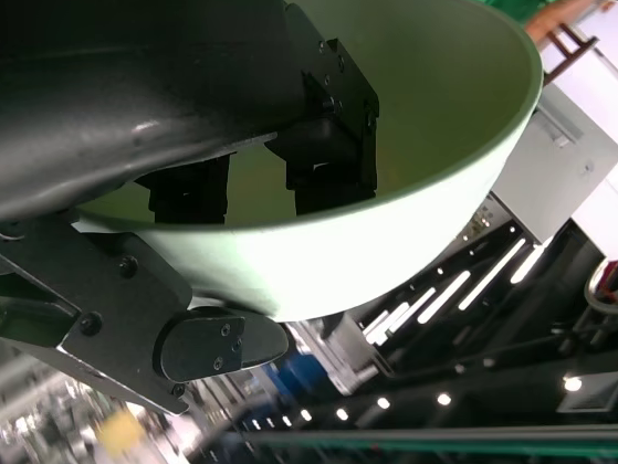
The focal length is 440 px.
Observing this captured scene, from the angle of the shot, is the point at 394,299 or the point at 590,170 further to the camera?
the point at 394,299

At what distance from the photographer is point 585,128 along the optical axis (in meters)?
1.19

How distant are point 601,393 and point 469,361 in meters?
1.99

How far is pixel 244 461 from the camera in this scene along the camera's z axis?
6.45 meters

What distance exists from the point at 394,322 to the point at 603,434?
3513mm

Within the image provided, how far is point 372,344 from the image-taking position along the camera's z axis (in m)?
6.43

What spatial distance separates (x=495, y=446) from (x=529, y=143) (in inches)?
135.88

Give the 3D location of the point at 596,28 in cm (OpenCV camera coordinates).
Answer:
(96.2, -68.3, 142.2)

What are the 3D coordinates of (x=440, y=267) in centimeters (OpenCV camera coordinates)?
(185.7, 50.7, 607.8)

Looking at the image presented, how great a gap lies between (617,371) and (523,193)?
10.486 ft

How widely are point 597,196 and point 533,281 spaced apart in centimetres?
398.1

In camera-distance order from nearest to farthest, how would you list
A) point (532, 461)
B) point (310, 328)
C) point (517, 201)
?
point (517, 201) → point (310, 328) → point (532, 461)

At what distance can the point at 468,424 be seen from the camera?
16.042ft

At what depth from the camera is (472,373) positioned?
5.04m

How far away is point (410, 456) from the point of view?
4.83m

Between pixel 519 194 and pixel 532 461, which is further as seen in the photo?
pixel 532 461

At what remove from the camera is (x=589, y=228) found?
6.370ft

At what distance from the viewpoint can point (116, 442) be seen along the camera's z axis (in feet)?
4.61

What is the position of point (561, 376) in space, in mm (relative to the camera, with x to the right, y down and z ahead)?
(2273, 1301, 3817)

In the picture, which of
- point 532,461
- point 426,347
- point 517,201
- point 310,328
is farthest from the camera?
point 426,347

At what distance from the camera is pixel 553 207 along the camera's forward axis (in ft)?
3.62

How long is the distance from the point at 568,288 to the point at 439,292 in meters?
1.68

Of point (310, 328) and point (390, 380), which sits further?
point (390, 380)
